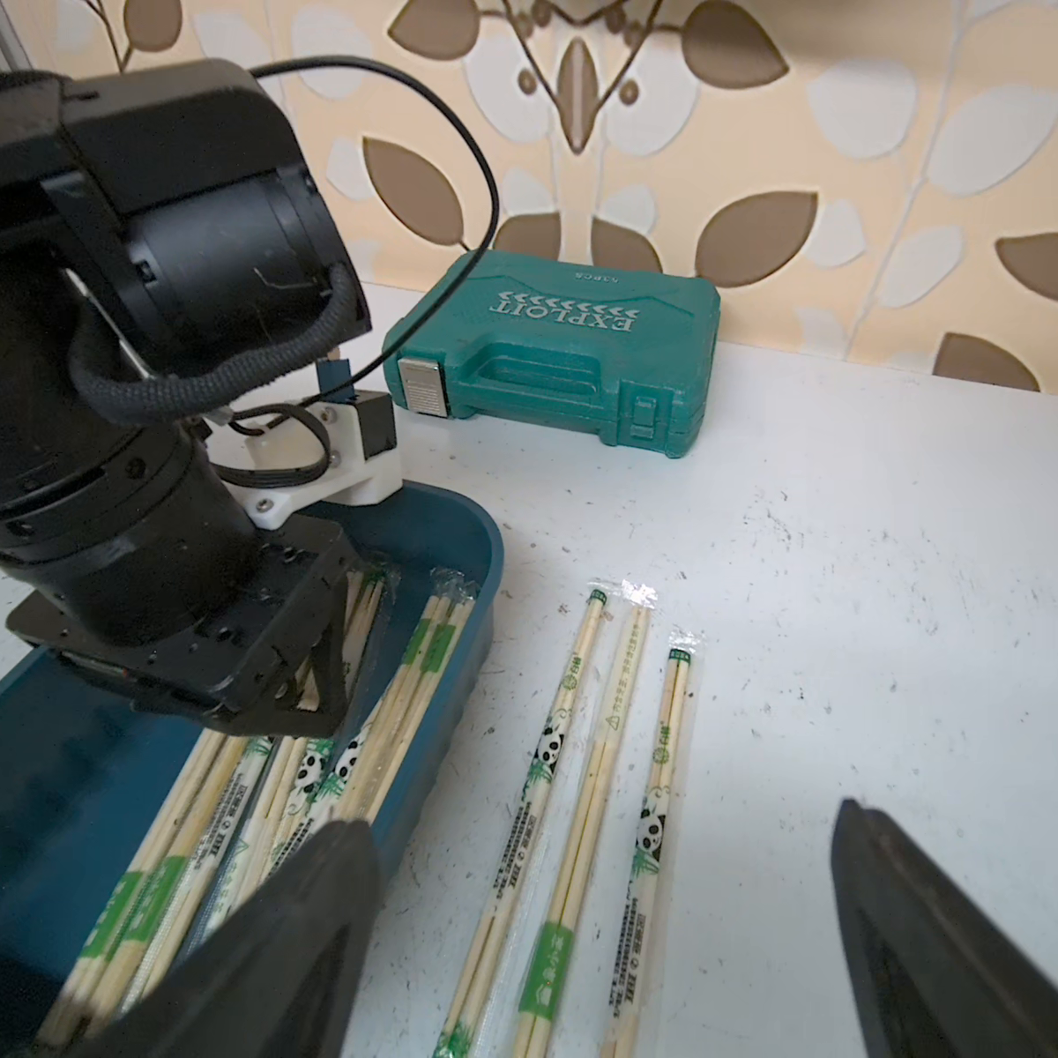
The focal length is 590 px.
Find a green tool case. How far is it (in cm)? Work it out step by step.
Pixel: (577, 346)
Endpoints: (428, 322), (710, 372)
Apparent span = sqrt((710 - 428)^2 + (372 - 322)^2) = 286 px
Real span ≈ 22.4 cm
Depth = focal length * real span / apparent span = 590 * 22.4 / 286 = 46.2 cm
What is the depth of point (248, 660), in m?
0.189
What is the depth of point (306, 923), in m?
0.080
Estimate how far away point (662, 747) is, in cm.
28.7
